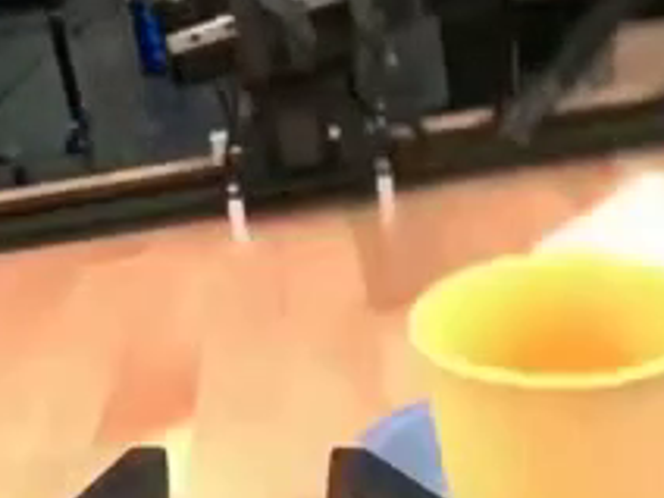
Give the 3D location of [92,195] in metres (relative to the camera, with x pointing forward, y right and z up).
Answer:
(0.859, -0.208, 0.046)

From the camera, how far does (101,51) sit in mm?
3515

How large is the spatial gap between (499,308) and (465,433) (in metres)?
0.05

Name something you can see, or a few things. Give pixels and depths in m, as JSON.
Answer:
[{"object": "cup", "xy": [565, 446], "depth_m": 0.286}]

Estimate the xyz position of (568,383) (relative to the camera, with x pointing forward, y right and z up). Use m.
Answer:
(0.280, 0.060, -0.036)

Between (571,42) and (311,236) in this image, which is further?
(571,42)

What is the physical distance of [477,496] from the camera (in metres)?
0.31

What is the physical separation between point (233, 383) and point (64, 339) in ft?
0.47

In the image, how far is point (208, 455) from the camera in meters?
0.48

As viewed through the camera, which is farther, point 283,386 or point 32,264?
point 32,264

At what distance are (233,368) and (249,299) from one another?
98 millimetres

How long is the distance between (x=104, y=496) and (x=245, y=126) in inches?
21.42

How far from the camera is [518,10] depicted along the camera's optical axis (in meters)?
1.27

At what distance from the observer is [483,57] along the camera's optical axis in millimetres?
1281

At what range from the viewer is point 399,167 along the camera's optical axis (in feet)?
2.75

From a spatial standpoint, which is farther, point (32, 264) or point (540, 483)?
point (32, 264)

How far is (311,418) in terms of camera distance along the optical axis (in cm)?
50.7

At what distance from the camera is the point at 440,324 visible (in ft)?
1.06
